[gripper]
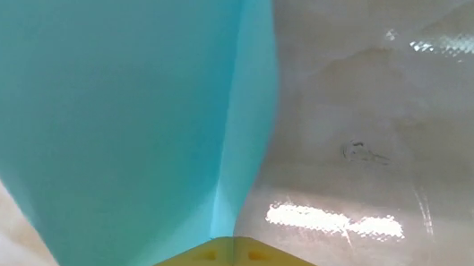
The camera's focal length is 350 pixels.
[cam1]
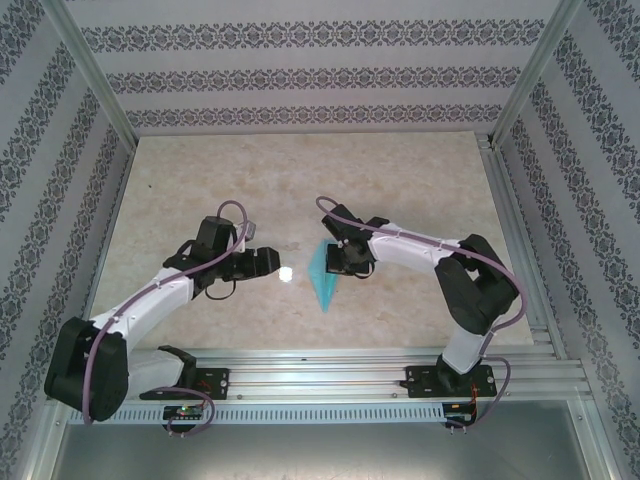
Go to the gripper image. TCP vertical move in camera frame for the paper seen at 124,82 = up
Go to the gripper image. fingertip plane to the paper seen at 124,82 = 4 cm
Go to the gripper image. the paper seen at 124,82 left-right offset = 4 cm left
